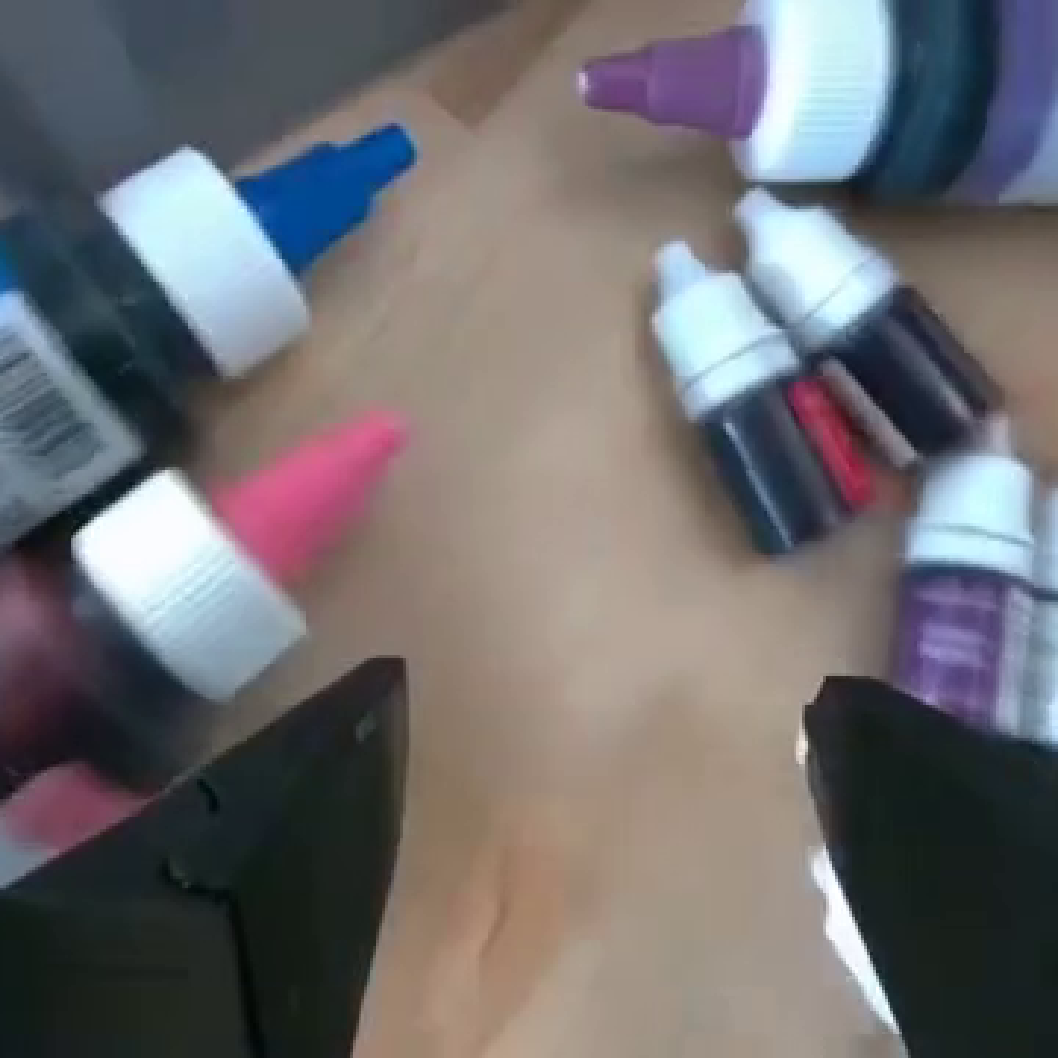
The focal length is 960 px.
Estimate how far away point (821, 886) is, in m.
0.14
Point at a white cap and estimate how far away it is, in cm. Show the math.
Position in the image: (180, 216)
Edges: (147, 167), (275, 350)
Span in pixels = sqrt((275 - 147)**2 + (350 - 167)**2) = 223 px
Actual span ~ 2.6 cm
Distance from the camera = focal length * actual span / span in pixels = 960 * 2.6 / 223 = 11.2 cm
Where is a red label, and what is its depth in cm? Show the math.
Position in the image: (821, 415)
Edges: (799, 379), (868, 502)
Span in pixels = sqrt((868 - 799)**2 + (502 - 379)**2) = 141 px
Actual span ~ 2.0 cm
Distance from the camera = focal length * actual span / span in pixels = 960 * 2.0 / 141 = 13.6 cm
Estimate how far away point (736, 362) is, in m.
0.13
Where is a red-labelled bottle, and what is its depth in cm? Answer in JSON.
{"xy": [69, 662], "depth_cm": 10.2}
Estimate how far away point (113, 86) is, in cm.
14.2
